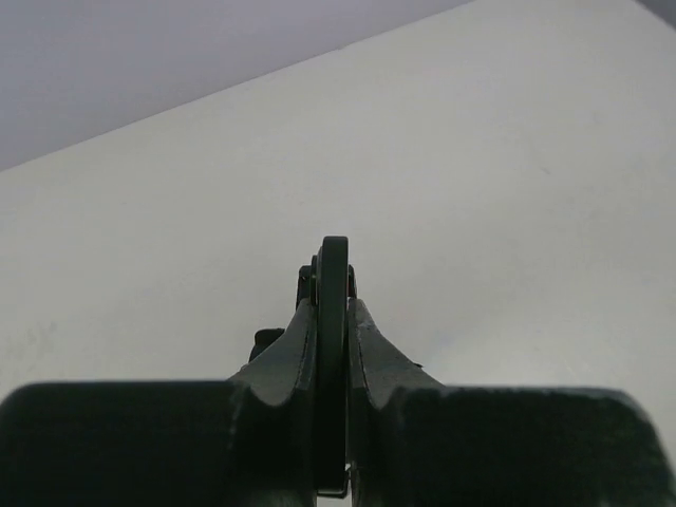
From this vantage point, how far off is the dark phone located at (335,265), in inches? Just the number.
4.7

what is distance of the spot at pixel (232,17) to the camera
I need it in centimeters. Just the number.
44.8

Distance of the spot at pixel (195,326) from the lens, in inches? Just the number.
15.2

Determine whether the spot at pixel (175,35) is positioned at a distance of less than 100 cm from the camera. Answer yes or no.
yes

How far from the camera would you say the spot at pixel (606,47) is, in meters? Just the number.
0.520

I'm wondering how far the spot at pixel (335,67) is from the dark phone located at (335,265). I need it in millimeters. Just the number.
477

